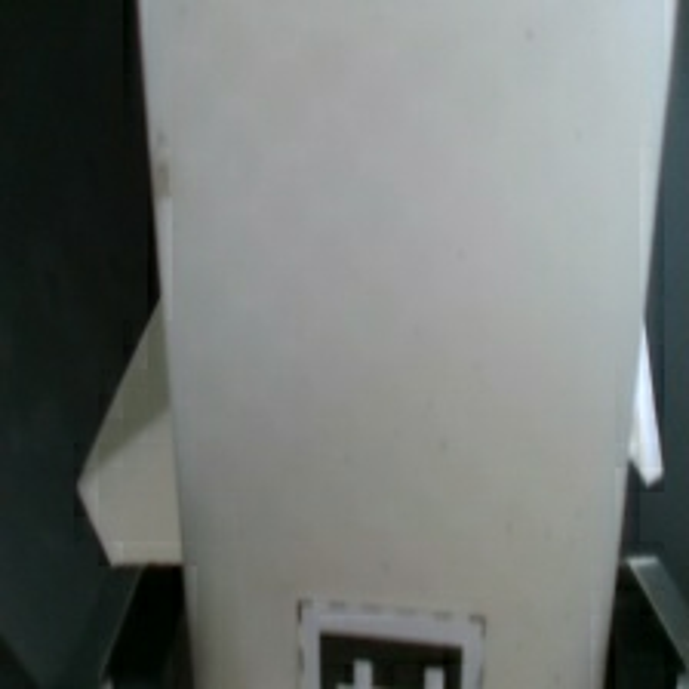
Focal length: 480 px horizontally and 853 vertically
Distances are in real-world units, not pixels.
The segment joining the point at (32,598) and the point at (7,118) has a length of 147 mm.
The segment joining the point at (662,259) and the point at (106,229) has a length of 267 mm.
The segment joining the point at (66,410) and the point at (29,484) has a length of 33 mm.
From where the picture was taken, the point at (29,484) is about 252 mm away.
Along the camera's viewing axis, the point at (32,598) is 267 mm out.
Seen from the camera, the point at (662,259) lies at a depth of 239 mm.
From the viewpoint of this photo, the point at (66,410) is 245 mm away.
